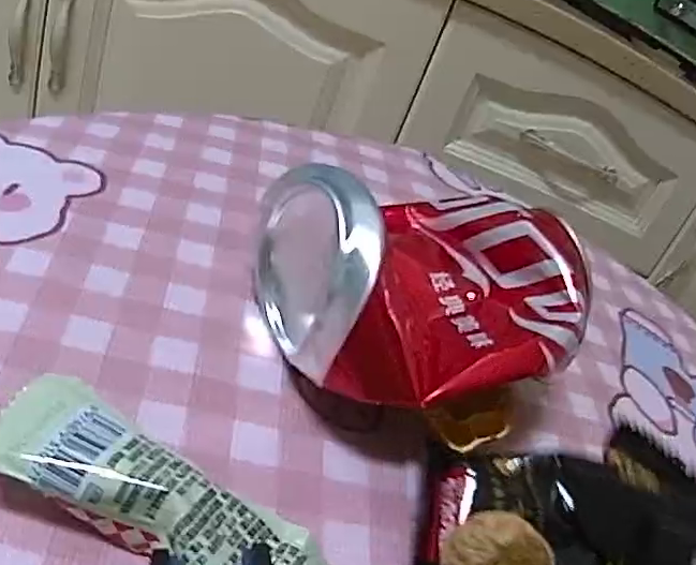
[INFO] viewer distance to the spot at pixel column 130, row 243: 0.21 meters
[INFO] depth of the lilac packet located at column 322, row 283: not in the image
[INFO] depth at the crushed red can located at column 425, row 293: 0.19 meters
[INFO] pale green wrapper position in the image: column 135, row 496
